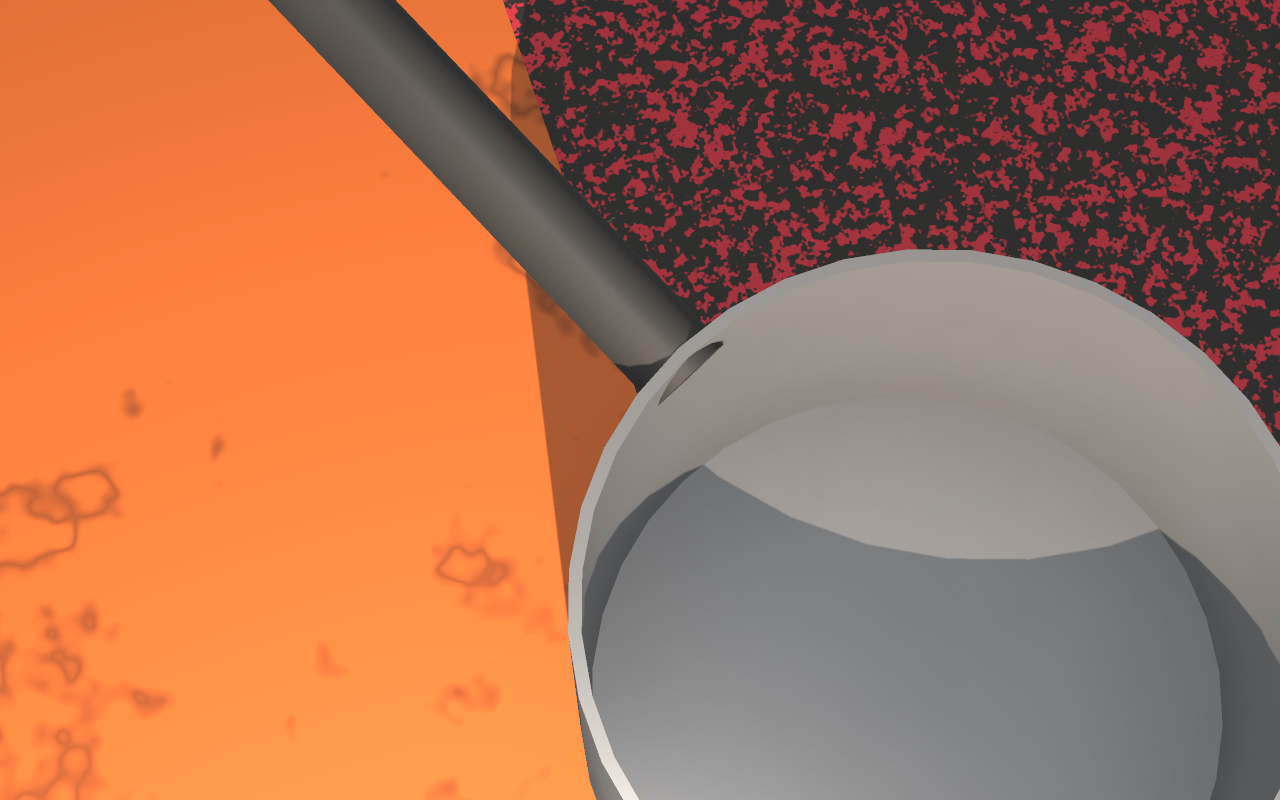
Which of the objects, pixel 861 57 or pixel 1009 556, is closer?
pixel 1009 556

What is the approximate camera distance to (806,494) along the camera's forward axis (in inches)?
29.67

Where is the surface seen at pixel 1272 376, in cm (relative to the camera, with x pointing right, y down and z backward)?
(16.6, -0.6, -77.1)

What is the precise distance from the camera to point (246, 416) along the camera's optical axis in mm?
762

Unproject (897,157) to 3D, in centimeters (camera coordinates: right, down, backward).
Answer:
(6.9, -6.5, -78.9)

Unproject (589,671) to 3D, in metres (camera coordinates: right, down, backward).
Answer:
(-0.012, 0.066, -0.709)

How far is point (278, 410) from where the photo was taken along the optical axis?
0.76 meters

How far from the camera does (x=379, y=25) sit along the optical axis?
0.67 meters

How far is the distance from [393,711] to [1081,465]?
0.615 ft

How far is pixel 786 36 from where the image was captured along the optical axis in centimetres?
79.9

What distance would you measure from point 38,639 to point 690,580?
0.17 meters

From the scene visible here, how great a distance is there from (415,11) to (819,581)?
19.4 cm

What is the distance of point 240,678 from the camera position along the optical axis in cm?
74.0

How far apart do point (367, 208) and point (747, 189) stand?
0.333ft

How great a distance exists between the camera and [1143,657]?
74.2cm

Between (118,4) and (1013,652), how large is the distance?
29.8 centimetres

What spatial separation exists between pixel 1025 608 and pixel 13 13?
316 mm

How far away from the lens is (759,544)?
749 mm

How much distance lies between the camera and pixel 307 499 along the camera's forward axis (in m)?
0.76
